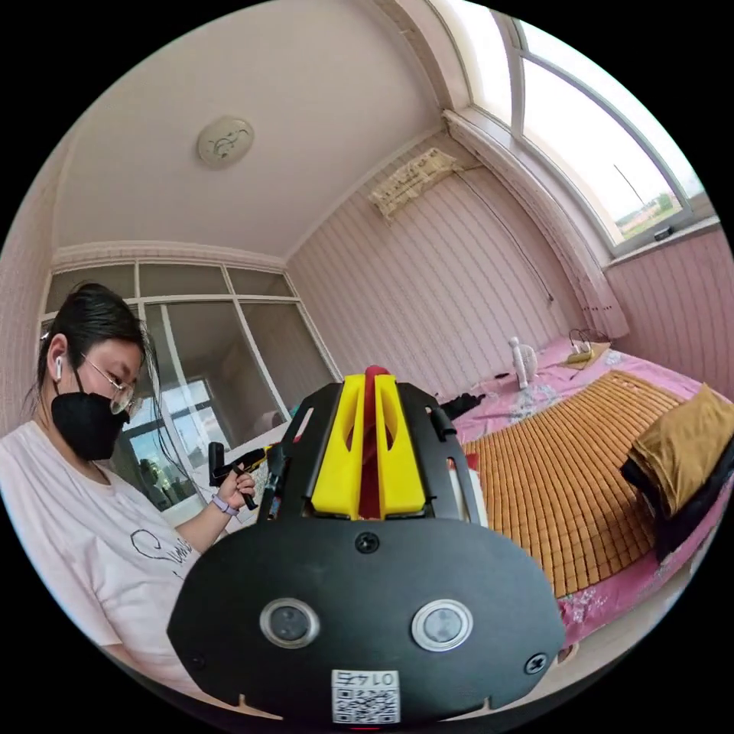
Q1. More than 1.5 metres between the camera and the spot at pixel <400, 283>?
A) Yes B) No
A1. A

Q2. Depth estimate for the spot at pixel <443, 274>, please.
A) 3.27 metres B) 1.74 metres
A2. B

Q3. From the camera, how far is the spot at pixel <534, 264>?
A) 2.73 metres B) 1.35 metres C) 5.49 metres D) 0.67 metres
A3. B

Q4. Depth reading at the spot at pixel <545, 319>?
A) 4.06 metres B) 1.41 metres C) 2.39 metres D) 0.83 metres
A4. B

